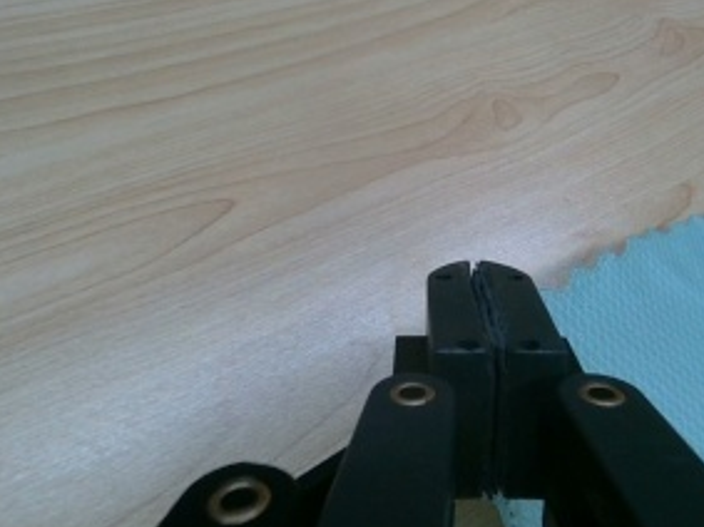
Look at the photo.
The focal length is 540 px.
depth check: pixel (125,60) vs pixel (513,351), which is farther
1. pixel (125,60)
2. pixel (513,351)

1. pixel (125,60)

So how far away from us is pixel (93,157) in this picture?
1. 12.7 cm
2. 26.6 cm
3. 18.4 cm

3. 18.4 cm

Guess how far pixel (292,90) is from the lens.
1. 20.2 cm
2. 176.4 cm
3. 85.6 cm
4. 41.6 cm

1. 20.2 cm

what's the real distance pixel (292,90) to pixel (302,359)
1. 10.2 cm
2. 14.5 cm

1. 10.2 cm

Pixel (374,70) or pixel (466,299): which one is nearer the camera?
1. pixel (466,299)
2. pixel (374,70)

1. pixel (466,299)

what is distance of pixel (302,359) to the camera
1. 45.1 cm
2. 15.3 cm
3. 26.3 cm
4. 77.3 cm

2. 15.3 cm

